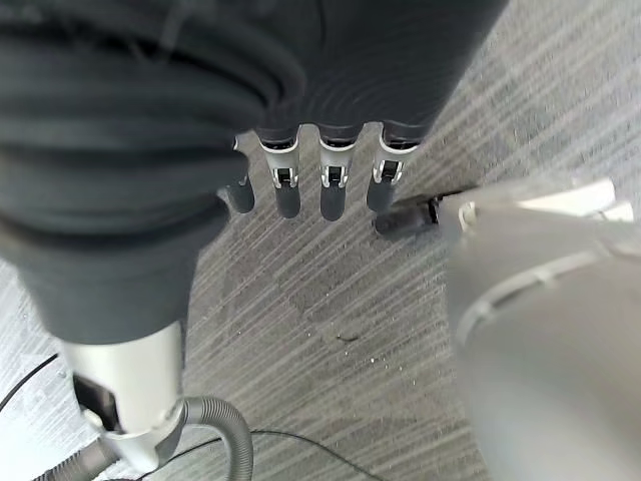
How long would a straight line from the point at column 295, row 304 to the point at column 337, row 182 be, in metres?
About 0.524 metres
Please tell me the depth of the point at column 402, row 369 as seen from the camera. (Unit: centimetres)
About 66.1 centimetres
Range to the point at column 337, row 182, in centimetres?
About 20.8 centimetres
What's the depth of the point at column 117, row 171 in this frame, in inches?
About 1.6 inches
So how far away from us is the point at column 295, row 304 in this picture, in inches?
About 27.8 inches
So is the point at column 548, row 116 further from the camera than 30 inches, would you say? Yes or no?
No
